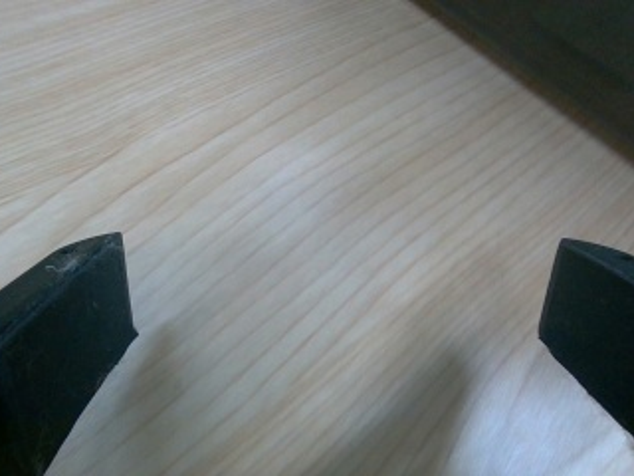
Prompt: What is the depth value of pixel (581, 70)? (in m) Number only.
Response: 0.173

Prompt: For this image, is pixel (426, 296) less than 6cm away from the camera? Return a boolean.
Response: False

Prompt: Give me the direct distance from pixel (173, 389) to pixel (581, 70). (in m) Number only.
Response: 0.186

